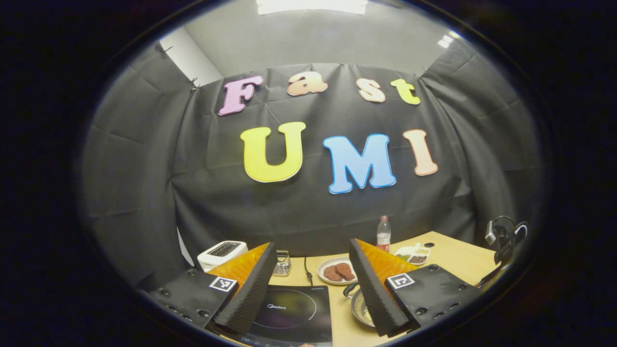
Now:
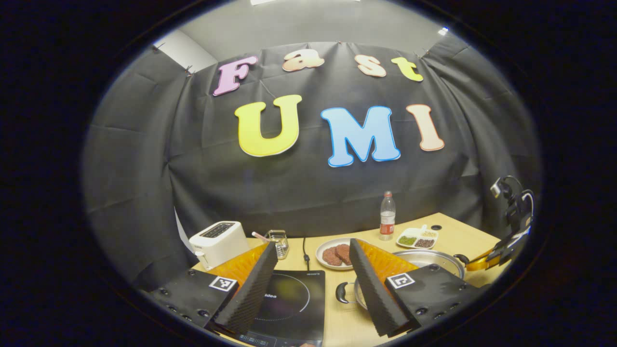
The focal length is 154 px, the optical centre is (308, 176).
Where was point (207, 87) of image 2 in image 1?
[212, 105]
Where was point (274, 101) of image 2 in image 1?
[279, 127]
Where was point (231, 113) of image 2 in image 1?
[236, 136]
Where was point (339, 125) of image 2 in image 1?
[340, 154]
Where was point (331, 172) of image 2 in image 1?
[332, 198]
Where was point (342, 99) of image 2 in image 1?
[343, 127]
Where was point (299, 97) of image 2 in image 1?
[303, 125]
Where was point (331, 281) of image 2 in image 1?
[334, 295]
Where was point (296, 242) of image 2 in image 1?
[298, 261]
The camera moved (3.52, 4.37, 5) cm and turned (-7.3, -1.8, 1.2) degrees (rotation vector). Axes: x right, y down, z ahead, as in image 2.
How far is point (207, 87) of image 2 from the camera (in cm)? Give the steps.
In image 1: (212, 105)
Lens distortion: too large to triangulate
Depth by eye ≈ 71.1 cm
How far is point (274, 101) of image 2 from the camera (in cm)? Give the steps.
In image 1: (279, 127)
Lens distortion: too large to triangulate
Depth by eye ≈ 69.1 cm
